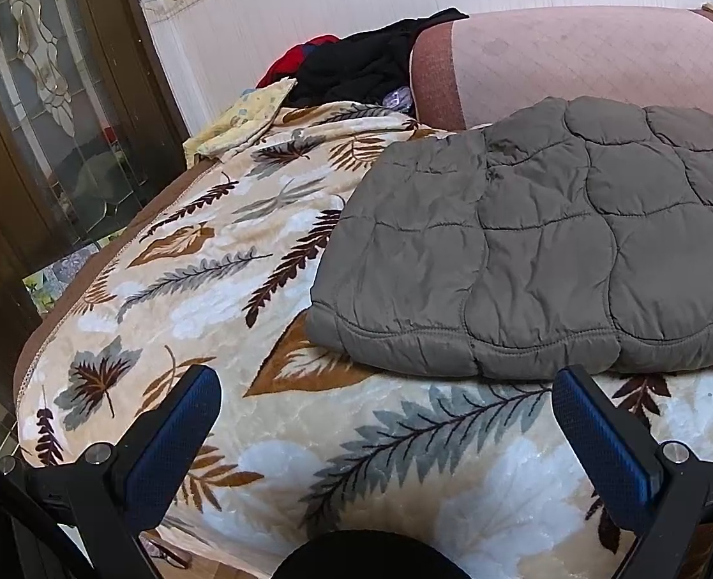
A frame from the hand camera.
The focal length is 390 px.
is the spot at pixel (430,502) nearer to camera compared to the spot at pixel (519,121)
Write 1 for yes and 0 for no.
1
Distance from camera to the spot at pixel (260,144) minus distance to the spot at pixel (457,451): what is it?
60.8 cm
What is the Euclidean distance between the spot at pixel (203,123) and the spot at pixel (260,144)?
60.3 cm
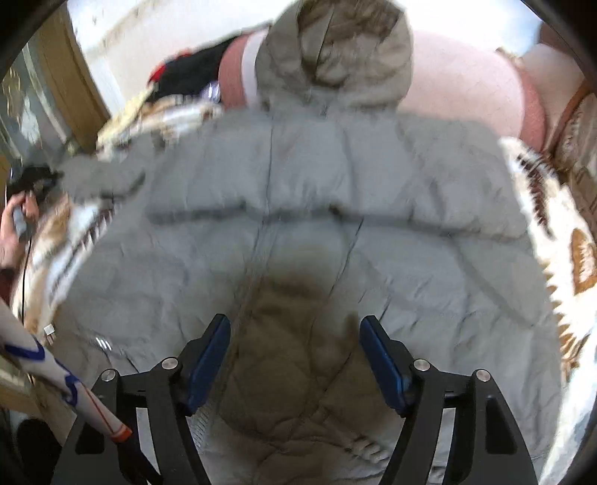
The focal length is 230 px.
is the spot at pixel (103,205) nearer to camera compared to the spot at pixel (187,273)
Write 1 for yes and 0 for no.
0
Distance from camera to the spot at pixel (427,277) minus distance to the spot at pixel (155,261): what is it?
-4.2 cm
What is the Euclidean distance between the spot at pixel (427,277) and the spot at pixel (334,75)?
39.5 cm
